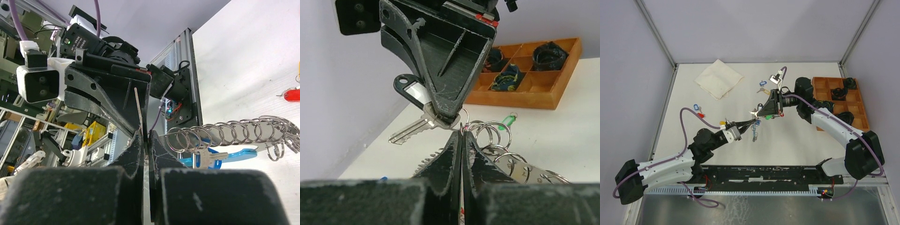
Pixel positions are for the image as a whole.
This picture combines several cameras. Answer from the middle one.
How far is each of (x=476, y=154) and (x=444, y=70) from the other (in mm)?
92

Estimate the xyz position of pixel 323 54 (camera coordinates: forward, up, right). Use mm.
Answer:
(661, 159, -343)

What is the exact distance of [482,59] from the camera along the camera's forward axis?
185 mm

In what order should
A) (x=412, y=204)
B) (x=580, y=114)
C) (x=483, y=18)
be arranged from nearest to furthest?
(x=412, y=204) → (x=483, y=18) → (x=580, y=114)

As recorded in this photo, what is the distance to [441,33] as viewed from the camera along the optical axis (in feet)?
0.660

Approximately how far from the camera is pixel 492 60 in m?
0.703

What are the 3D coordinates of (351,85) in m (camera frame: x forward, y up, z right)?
(0.724, 0.080, -0.294)

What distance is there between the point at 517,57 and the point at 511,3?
1.503 ft

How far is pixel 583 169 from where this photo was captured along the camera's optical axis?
1.264 ft

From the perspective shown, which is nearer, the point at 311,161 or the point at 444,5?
the point at 444,5

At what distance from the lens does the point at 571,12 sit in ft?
2.058

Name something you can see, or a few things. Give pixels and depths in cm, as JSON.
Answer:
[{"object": "dark tag", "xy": [409, 86], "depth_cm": 17.4}]

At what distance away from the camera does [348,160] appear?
28.12 inches

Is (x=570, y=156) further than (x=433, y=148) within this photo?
No

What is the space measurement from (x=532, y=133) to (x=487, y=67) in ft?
0.876

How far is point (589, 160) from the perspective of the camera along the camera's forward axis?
392 millimetres

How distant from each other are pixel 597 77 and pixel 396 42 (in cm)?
52.6

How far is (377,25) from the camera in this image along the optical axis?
249 mm
